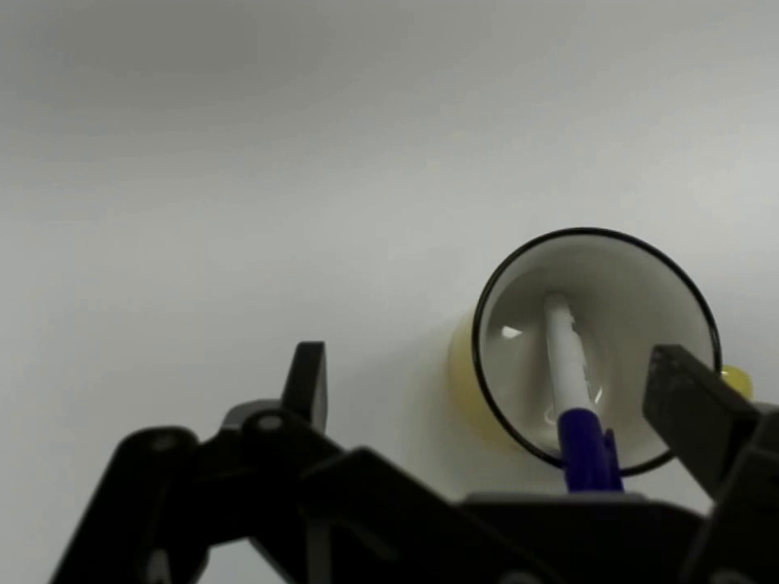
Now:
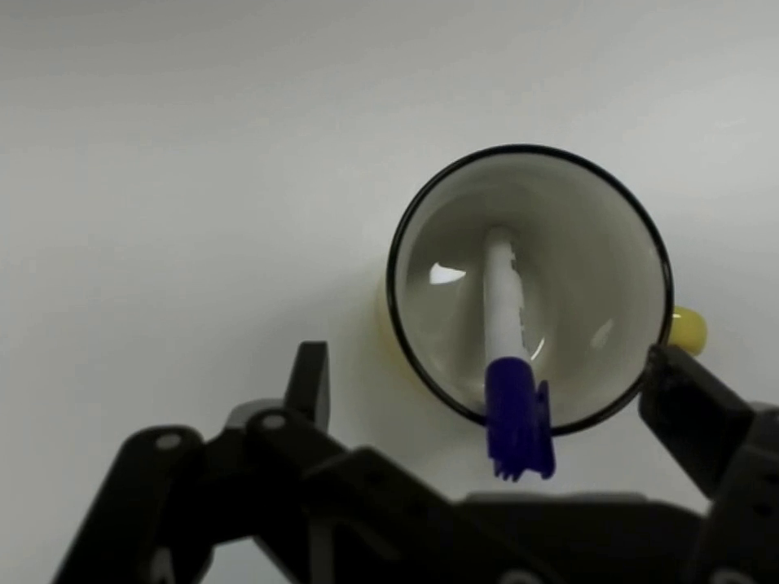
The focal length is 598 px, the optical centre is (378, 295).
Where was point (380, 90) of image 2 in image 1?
[447, 174]
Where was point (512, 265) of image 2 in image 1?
[572, 326]
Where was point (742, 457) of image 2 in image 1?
on the gripper
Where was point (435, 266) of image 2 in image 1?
[504, 327]
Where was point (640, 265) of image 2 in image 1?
[689, 328]
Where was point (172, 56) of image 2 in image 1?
[270, 150]
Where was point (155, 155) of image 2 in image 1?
[256, 234]
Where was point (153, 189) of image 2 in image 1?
[254, 263]
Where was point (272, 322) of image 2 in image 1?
[356, 377]
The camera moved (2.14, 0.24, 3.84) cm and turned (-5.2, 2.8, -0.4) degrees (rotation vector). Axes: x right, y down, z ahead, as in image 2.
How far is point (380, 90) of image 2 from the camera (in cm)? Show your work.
In image 1: (447, 174)
Lens distortion: small
Corrected for the turn = (447, 174) rotated by (5.2, -2.8, 0.4) degrees = (420, 117)
Disparity in x = 420 − 380 = 40 px
Pixels from centre = 420 − 378 = 42 px
Depth = (focal length × move right − pixels from centre × move ahead) / disparity = (598 × 2.14 − 42 × 3.84) / 40 = (1279.72 − 161.28) / 40 = 1118.44 / 40 = 28.0 cm
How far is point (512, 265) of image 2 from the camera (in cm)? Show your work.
In image 1: (572, 326)
Lens distortion: small
Corrected for the turn = (572, 326) rotated by (5.2, -2.8, 0.4) degrees = (540, 273)
Disparity in x = 540 − 512 = 28 px
Pixels from centre = 540 − 378 = 162 px
Depth = (focal length × move right − pixels from centre × move ahead) / disparity = (598 × 2.14 − 162 × 3.84) / 28 = (1279.72 − 622.08) / 28 = 657.64 / 28 = 23.5 cm
